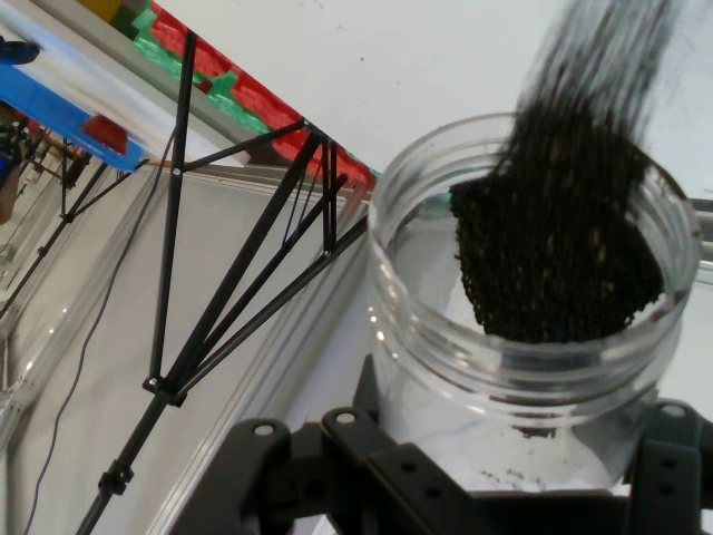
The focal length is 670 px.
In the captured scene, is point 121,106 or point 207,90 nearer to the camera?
point 207,90

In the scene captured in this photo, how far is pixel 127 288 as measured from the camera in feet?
8.017

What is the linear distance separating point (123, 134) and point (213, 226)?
356 millimetres

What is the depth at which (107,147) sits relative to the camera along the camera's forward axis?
6.200ft

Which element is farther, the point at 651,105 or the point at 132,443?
the point at 132,443

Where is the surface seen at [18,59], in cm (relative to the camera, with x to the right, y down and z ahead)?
(-73.8, -45.7, 148.5)

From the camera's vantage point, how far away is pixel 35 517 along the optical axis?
2.004m

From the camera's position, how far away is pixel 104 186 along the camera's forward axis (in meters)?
3.278

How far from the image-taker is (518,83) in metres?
0.465

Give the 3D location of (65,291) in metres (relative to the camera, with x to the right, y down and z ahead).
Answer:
(-1.332, 0.105, 3.110)

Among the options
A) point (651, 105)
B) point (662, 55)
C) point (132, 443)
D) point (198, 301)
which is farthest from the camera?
point (198, 301)

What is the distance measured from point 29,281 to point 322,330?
2.996 metres

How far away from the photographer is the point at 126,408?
6.139 ft

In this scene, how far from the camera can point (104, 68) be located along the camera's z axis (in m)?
1.262

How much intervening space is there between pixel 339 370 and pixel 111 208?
244.4 cm

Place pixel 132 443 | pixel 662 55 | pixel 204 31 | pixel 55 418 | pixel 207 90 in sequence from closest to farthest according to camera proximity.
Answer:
pixel 662 55
pixel 204 31
pixel 132 443
pixel 207 90
pixel 55 418

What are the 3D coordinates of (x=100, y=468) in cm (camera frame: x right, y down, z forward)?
(-67.8, 53.2, 180.5)

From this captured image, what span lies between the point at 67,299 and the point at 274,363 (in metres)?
2.201

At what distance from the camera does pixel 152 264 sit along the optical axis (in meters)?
2.351

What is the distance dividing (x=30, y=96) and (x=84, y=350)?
3.056 ft

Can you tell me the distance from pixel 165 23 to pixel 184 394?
1.745 feet

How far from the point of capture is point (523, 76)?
0.454m

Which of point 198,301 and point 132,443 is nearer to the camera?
point 132,443
